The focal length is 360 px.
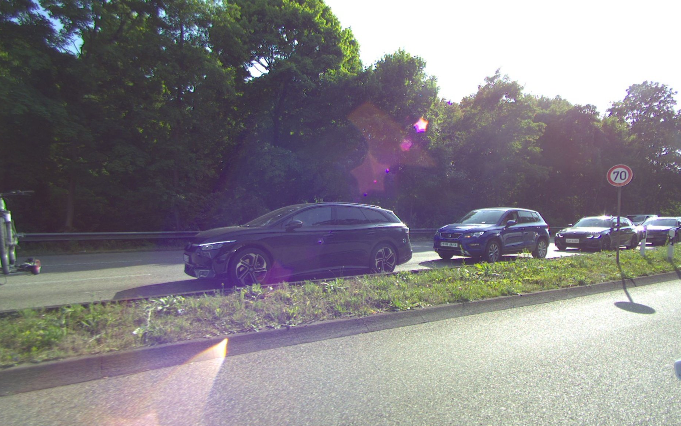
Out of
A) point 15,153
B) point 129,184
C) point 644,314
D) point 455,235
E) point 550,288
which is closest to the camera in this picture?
point 644,314

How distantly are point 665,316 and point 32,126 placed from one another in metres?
22.1

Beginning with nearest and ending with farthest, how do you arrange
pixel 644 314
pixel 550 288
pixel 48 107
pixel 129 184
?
pixel 644 314 < pixel 550 288 < pixel 48 107 < pixel 129 184

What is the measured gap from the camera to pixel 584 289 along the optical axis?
7.58m

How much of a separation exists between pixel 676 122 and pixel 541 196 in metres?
28.2

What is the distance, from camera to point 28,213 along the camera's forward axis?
17.5m

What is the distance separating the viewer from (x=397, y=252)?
324 inches

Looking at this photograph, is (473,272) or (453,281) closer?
(453,281)

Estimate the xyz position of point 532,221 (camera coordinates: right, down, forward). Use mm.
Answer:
(6060, 273, 11409)

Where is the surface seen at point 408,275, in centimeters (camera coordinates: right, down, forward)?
(130, 115, 688)

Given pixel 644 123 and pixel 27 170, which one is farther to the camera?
pixel 644 123

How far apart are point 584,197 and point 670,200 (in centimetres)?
2614

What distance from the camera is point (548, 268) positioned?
848 cm

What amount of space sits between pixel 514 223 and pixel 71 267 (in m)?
12.1

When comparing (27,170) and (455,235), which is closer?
(455,235)

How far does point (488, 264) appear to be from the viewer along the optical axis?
844cm

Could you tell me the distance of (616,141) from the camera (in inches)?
1607

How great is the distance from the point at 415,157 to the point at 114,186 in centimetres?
1791

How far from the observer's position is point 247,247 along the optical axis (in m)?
6.21

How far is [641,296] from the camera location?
282 inches

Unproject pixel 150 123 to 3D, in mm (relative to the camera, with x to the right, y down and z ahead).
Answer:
(-10327, -4688, 19741)

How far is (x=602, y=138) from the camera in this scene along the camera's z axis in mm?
38988

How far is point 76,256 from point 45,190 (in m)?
9.21
